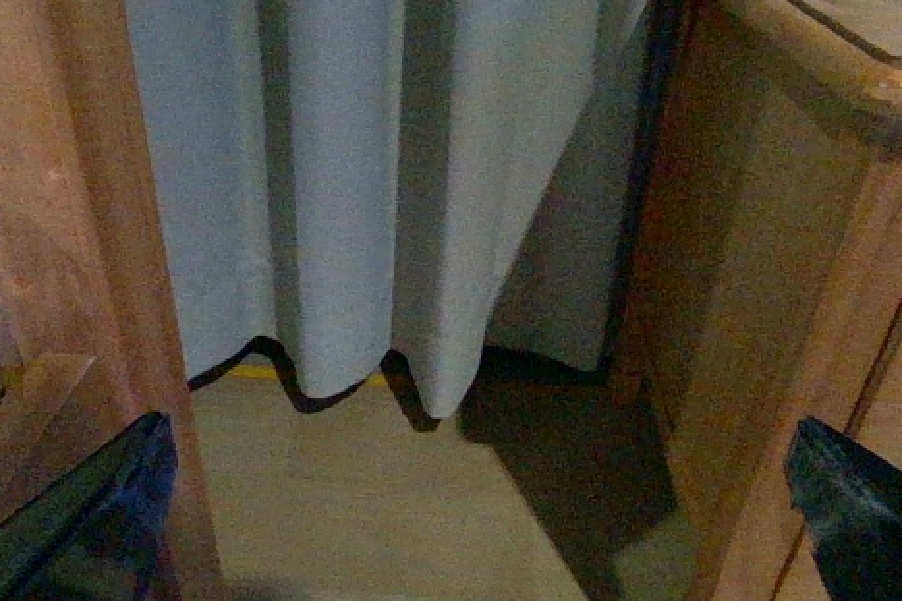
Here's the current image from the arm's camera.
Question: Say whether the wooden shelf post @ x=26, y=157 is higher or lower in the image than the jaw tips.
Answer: In the image, the wooden shelf post @ x=26, y=157 appears higher than the jaw tips.

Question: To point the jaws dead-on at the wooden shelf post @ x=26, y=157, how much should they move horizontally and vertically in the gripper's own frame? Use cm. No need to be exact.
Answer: The in-plane displacement from the gripper axis to the wooden shelf post @ x=26, y=157 amounts to 15 centimetres to the left and 3 centimetres down.

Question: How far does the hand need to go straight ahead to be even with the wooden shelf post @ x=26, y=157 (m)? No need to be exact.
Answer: Measured along the approach axis, the fingertips are short of the wooden shelf post @ x=26, y=157 by 0.19 metres.

